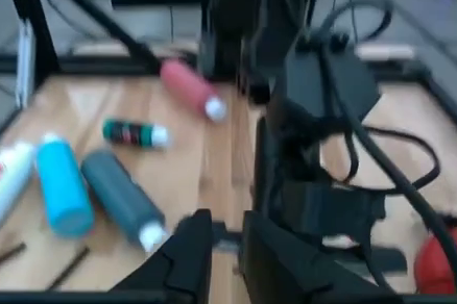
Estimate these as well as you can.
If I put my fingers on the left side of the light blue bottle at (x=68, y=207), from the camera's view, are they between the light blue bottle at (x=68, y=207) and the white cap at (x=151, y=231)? no
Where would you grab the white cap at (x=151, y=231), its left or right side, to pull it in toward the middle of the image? right
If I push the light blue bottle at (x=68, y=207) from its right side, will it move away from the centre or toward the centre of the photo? away from the centre
